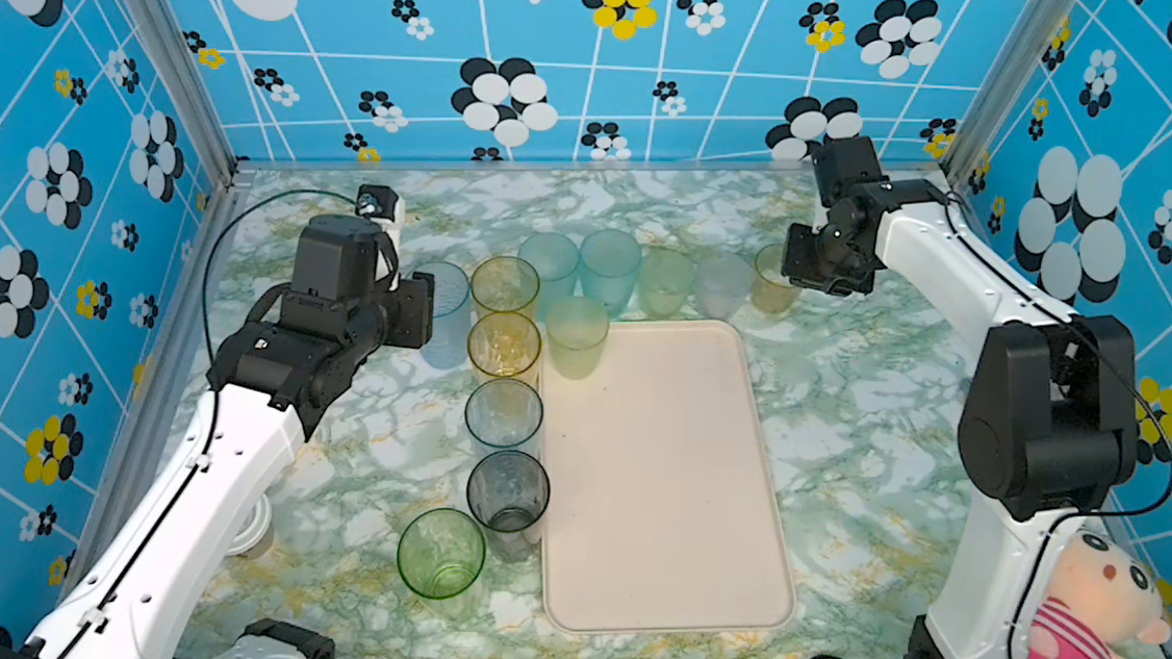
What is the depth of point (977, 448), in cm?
55.5
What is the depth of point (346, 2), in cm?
104.7
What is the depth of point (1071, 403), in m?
0.55
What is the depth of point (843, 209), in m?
0.73
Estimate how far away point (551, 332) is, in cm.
92.9
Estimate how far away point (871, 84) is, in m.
1.13
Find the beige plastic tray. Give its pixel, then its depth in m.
(668, 513), 0.874 m
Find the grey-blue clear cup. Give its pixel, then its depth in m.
(511, 412), 0.852 m
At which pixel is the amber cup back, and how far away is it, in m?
(517, 285), 0.974 m
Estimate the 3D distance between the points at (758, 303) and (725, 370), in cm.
10.8
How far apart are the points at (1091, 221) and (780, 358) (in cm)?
42.4
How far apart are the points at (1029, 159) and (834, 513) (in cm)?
58.2
